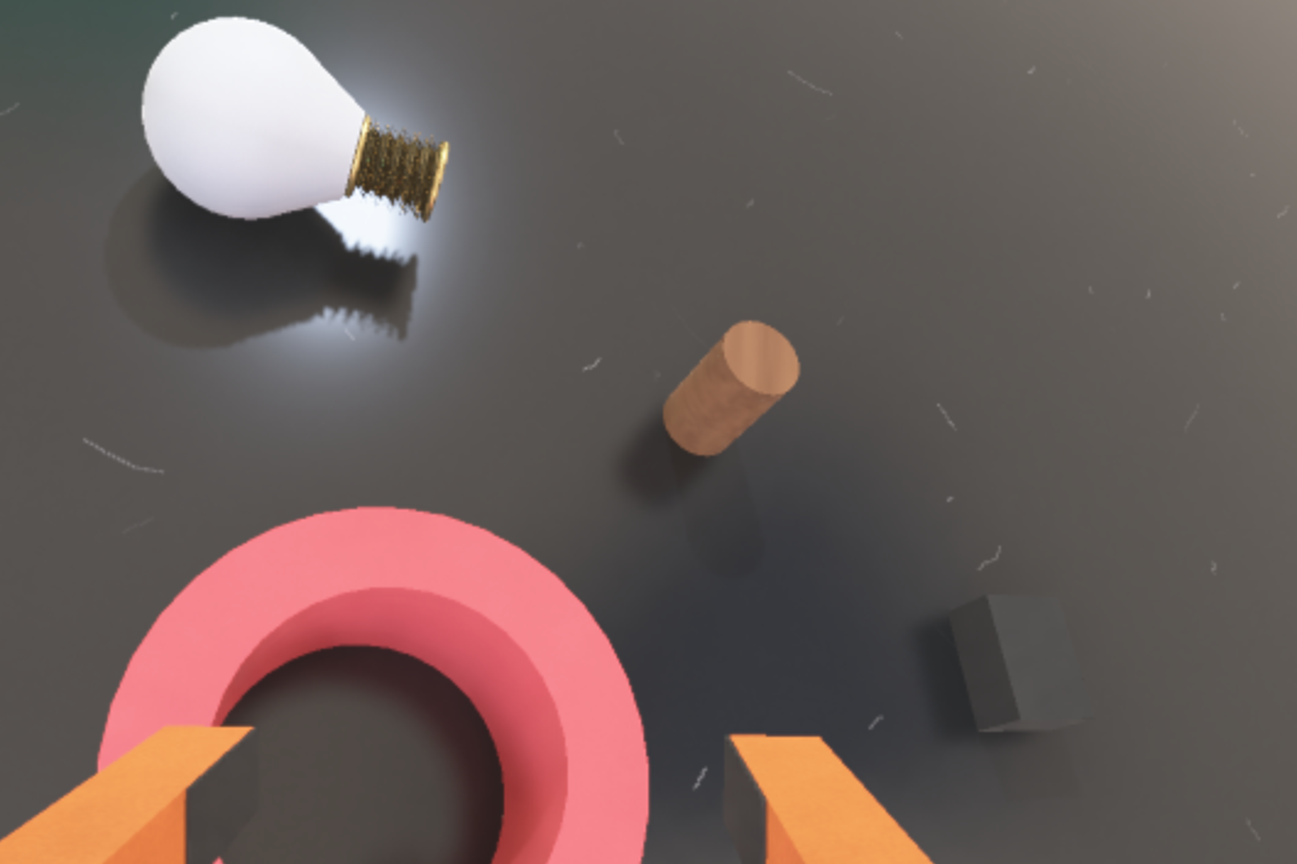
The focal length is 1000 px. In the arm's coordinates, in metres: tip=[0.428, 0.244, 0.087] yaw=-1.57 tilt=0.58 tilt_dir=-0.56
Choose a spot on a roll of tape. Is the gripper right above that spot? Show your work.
Roll of tape: pixel (534, 728)
Spot straight below the gripper: (364, 845)
Gap right in the picture ≈ 0.033 m
Gap up in the picture ≈ 0.024 m
Picture right, in the arm's axes = (cos(yaw), sin(yaw)) = (cos(-1.57), sin(-1.57)) = (0.001, -1.000)
Picture up, in the arm's axes = (-sin(yaw), cos(yaw)) = (1.000, 0.001)
Move = gap right × picture right + gap up × picture up = 0.033 × (0.001, -1.000) + 0.024 × (1.000, 0.001) = (0.024, -0.033) m
Target = tip + move = (0.428, 0.244) + (0.024, -0.033) = (0.452, 0.211) m
Length of the move = √(0.024² + (-0.033)²) = 0.041 m
Lined up (within 0.02 m)? 0.041 ≥ 0.02, so no
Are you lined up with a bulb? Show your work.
Bulb: pixel (272, 128)
Spot straight below the gripper: (364, 845)
Gap right in the picture ≈ -0.051 m
Gap up in the picture ≈ 0.174 m
Picture right, in the arm's axes = (cos(yaw), sin(yaw)) = (cos(-1.57), sin(-1.57)) = (0.001, -1.000)
Picture up, in the arm's axes = (-sin(yaw), cos(yaw)) = (1.000, 0.001)
Move = gap right × picture right + gap up × picture up = -0.051 × (0.001, -1.000) + 0.174 × (1.000, 0.001) = (0.174, 0.051) m
Target = tip + move = (0.428, 0.244) + (0.174, 0.051) = (0.602, 0.295) m
Length of the move = √(0.174² + 0.051²) = 0.181 m
Lined up (within 0.02 m)? 0.181 ≥ 0.02, so no
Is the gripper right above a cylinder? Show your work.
Cylinder: pixel (730, 387)
Spot straight below the gripper: (364, 845)
Gap right in the picture ≈ 0.089 m
Gap up in the picture ≈ 0.128 m
Picture right, in the arm's axes = (cos(yaw), sin(yaw)) = (cos(-1.57), sin(-1.57)) = (0.001, -1.000)
Picture up, in the arm's axes = (-sin(yaw), cos(yaw)) = (1.000, 0.001)
Move = gap right × picture right + gap up × picture up = 0.089 × (0.001, -1.000) + 0.128 × (1.000, 0.001) = (0.128, -0.089) m
Target = tip + move = (0.428, 0.244) + (0.128, -0.089) = (0.556, 0.155) m
Length of the move = √(0.128² + (-0.089)²) = 0.156 m
Lined up (within 0.02 m)? 0.156 ≥ 0.02, so no
